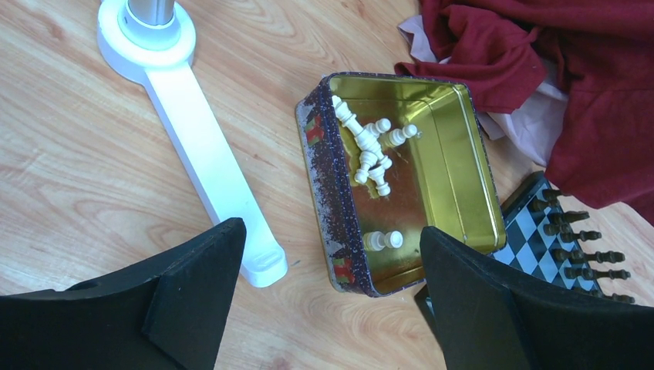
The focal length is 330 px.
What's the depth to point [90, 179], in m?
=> 0.205 m
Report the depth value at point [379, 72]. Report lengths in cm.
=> 35.2 cm
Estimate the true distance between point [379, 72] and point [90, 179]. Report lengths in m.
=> 0.276 m
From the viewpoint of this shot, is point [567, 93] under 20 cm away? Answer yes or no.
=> no
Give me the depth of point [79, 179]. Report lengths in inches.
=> 8.0 in
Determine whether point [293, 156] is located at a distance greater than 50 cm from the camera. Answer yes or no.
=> no
